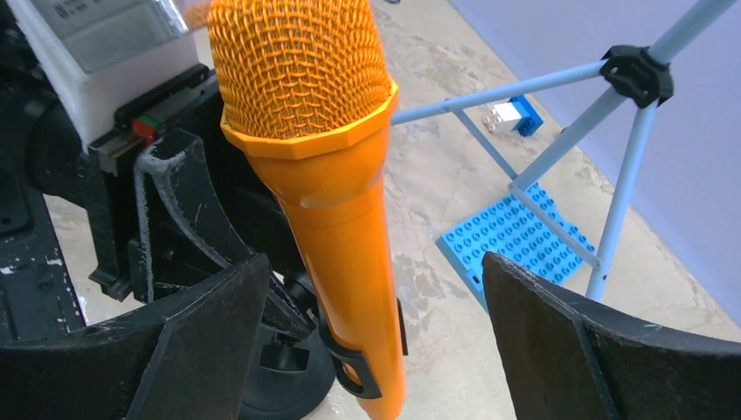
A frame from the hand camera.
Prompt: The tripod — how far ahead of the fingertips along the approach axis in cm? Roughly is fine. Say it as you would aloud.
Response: twenty-two centimetres

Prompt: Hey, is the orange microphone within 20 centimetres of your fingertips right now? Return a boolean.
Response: true

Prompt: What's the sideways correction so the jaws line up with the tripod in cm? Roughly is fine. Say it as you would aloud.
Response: right by twenty-one centimetres

